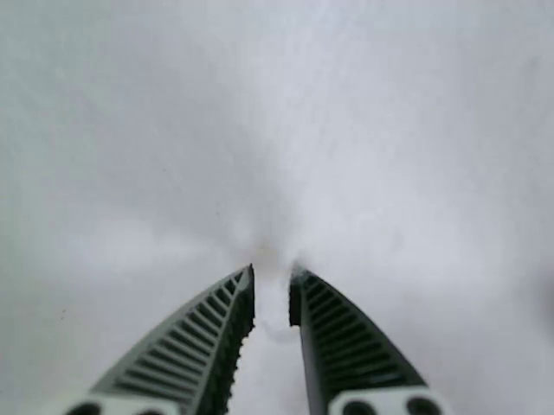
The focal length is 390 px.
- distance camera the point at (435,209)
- 13.2 cm.
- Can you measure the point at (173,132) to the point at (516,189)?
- 11.4 cm.
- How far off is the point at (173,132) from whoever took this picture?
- 12.4 cm.
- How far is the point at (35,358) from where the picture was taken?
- 14.1 cm.
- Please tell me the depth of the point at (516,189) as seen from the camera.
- 13.1 cm.
